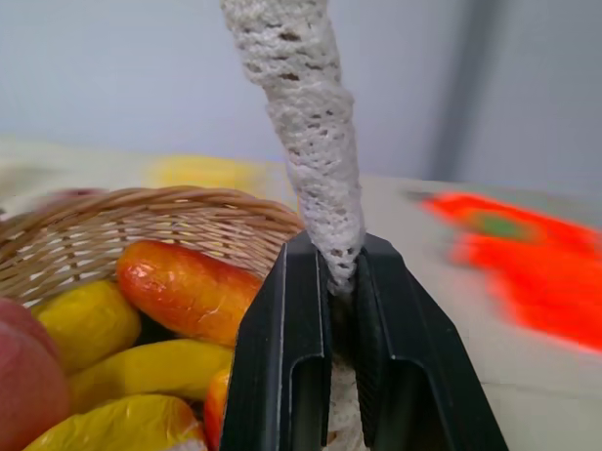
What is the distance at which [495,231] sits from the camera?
43.7cm

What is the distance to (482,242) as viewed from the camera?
1.376 ft

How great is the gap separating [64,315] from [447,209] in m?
0.472

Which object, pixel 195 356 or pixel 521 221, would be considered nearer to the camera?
pixel 195 356

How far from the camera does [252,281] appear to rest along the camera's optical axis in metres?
0.219

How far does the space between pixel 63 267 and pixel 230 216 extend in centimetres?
10.4

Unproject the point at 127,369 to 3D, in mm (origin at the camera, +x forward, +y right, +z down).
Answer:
(191, -88, 73)

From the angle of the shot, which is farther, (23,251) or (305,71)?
(23,251)

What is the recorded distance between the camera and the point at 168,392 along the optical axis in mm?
188

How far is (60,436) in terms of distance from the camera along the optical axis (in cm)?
13.2

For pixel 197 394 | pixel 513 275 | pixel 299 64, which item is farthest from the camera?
pixel 513 275

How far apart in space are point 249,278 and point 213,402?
6.9 centimetres

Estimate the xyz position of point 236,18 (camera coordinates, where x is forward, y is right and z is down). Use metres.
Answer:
(0.061, -0.010, -0.033)

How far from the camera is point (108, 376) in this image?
18.7 centimetres

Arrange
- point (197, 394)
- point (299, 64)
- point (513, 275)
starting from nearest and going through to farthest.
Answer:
point (299, 64), point (197, 394), point (513, 275)

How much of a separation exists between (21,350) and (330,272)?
0.144 meters

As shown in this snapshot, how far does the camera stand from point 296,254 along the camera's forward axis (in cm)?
7.3

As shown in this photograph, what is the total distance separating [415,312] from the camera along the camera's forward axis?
6.3 cm

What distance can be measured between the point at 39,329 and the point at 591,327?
375 millimetres

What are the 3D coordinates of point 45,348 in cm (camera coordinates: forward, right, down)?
(15.7, -10.7, 5.2)

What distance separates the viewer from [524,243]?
40.3 centimetres

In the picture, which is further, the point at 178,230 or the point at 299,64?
the point at 178,230
